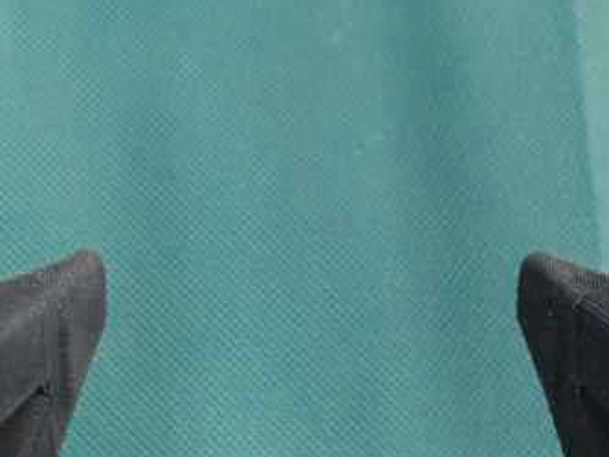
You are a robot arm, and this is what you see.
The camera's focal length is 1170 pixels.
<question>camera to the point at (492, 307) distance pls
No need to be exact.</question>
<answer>24 cm</answer>
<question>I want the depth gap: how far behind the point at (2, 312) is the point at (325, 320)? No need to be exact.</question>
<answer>10 cm</answer>
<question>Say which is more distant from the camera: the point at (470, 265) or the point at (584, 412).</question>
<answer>the point at (470, 265)</answer>
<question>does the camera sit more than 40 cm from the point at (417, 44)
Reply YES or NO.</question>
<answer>NO</answer>
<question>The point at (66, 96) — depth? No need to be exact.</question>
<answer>24 cm</answer>
